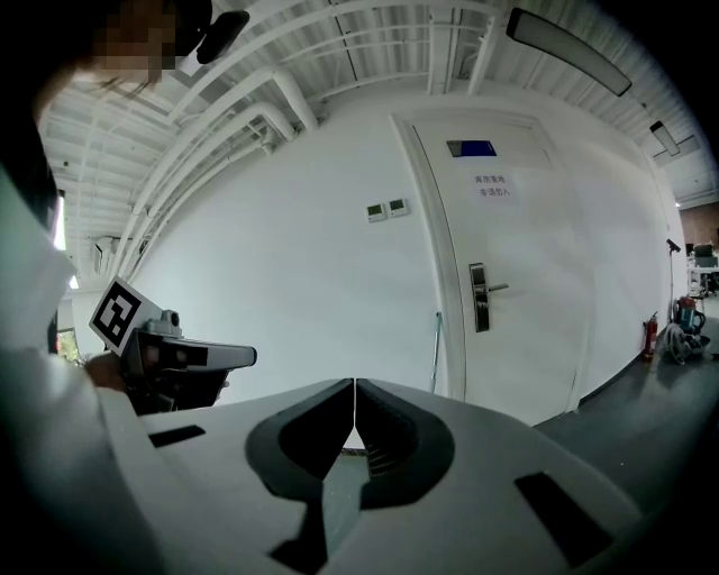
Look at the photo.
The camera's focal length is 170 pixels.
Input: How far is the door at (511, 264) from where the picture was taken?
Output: 20.3 cm.
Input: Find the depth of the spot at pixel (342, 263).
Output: 28.7 cm.
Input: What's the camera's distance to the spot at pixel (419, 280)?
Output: 26.4 cm.
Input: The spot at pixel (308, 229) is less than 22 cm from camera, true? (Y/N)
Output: N.
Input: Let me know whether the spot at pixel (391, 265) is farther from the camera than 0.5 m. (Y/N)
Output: N.
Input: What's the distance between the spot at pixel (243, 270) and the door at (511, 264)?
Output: 51.2 cm.
